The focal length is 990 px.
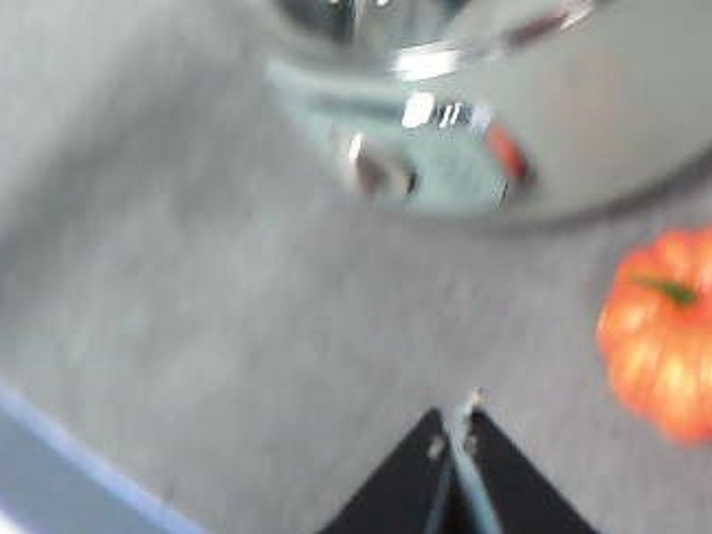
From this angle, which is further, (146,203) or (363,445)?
(146,203)

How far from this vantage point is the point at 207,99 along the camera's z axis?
1.993ft

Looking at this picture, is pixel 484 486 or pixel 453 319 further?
pixel 453 319

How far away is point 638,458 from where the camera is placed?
388mm

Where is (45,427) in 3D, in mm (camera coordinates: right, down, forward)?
(-161, 84, 541)

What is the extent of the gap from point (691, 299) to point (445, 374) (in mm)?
130

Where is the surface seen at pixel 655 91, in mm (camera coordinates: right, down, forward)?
(114, -67, 367)

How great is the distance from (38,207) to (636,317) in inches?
15.85

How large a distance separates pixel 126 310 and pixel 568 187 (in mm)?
266

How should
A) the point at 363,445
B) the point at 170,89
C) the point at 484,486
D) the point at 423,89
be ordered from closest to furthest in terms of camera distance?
the point at 484,486, the point at 423,89, the point at 363,445, the point at 170,89

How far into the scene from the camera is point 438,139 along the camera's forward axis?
37.6 centimetres

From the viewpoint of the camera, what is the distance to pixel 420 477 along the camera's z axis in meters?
0.107

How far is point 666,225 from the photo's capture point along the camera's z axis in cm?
42.9

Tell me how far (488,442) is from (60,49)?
2.107 feet

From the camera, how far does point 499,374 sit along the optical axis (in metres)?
0.434

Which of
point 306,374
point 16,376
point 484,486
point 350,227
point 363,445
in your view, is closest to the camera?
point 484,486

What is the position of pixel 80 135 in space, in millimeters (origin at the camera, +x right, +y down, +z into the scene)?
(-173, -84, 645)

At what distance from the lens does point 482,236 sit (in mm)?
471

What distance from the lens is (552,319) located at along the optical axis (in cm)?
43.3

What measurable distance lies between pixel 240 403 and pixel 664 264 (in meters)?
0.223

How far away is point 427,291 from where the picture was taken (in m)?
0.471

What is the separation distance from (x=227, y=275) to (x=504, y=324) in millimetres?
163

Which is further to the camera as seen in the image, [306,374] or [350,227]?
[350,227]
